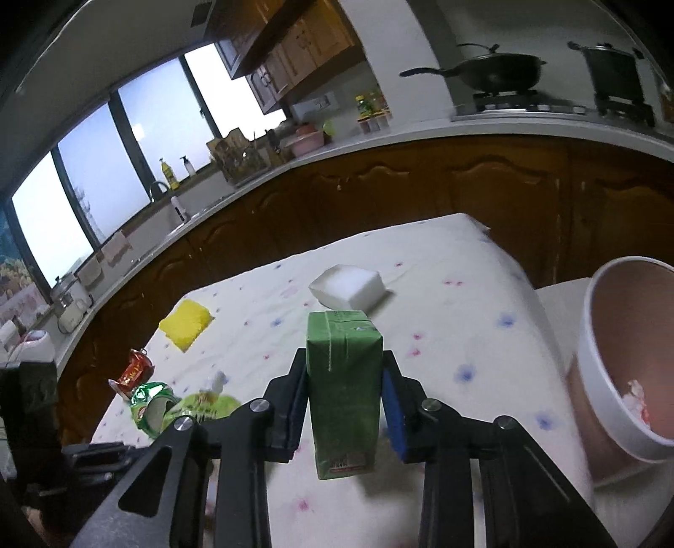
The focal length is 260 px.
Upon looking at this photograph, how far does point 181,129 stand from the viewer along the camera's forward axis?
1.44 meters

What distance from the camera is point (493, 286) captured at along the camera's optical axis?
0.23 m

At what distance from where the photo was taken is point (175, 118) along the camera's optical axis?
1.38 metres

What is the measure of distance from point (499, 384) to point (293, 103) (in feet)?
7.51

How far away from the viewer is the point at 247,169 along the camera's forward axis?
1539mm

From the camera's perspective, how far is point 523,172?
1.569 ft

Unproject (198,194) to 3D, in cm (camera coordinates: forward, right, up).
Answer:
(151.7, -99.9, 65.9)

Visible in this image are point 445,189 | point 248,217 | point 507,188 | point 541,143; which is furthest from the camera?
point 248,217

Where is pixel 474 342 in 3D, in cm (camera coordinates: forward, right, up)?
(19.3, 11.0, -4.3)

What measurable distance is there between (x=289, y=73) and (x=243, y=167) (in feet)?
2.31

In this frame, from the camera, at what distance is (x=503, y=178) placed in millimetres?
535

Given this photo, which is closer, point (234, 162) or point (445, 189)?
point (445, 189)

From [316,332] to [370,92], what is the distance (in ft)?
5.24

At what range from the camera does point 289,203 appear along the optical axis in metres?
1.41

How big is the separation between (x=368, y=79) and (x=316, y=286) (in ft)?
4.84

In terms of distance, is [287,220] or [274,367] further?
[287,220]

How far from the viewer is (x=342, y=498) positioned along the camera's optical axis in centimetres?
13.4

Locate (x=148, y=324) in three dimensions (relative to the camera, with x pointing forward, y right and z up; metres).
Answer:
(1.120, -1.060, -0.188)

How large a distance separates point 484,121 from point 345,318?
2.252 feet

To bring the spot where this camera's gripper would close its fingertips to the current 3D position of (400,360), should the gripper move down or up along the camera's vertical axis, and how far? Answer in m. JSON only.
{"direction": "down", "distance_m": 0.023}

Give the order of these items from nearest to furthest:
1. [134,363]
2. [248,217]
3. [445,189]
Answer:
[134,363], [445,189], [248,217]

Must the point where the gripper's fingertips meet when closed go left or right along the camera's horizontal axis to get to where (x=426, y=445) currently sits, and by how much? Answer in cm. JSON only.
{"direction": "right", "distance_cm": 2.4}

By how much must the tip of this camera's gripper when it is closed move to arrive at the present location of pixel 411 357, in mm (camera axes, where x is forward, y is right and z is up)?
(81, 57, -21)

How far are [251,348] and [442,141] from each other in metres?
0.71

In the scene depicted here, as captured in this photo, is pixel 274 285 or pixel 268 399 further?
pixel 274 285

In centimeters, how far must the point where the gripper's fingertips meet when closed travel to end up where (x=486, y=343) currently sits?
13.0

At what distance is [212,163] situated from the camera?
152.1 cm
